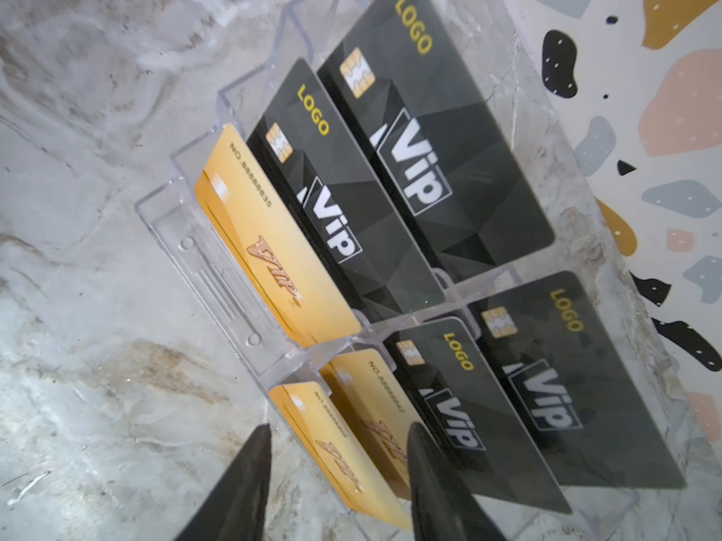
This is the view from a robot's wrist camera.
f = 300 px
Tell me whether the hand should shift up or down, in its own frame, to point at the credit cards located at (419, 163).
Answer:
You'd move up.
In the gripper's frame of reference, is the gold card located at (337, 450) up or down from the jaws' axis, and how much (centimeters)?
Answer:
Shift 5.2 centimeters down.
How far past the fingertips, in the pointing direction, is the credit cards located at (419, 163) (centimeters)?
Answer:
4.3 centimeters forward.
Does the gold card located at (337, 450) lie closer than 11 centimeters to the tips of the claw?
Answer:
Yes.
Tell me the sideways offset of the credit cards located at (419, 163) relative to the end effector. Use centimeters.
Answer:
About 2.8 centimeters to the right, I think.
